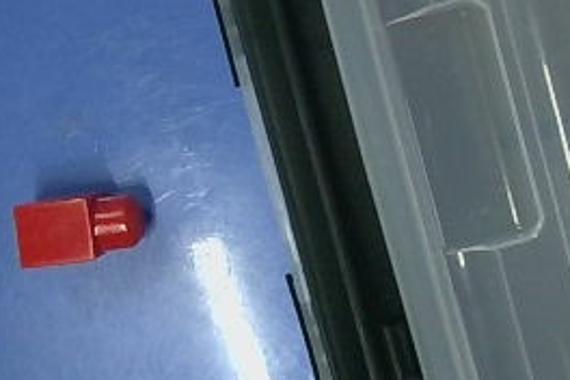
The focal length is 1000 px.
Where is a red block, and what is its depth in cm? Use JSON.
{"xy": [63, 232], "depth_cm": 48.9}
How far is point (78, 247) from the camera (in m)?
0.490
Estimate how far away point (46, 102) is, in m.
0.515
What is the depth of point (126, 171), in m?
0.517
